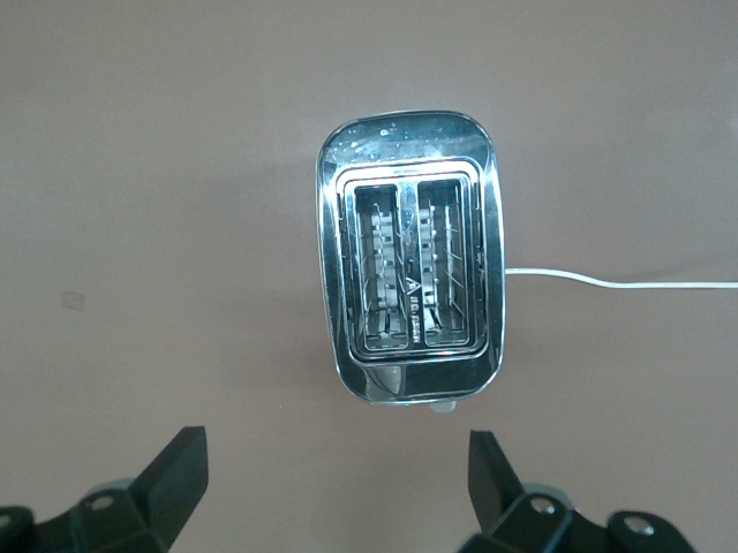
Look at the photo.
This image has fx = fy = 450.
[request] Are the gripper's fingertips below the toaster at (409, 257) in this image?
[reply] yes
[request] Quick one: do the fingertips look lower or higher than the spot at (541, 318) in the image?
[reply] lower
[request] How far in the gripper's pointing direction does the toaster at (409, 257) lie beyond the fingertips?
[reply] ~8.5 in
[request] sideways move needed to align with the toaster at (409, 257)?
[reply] right: 1.7 in
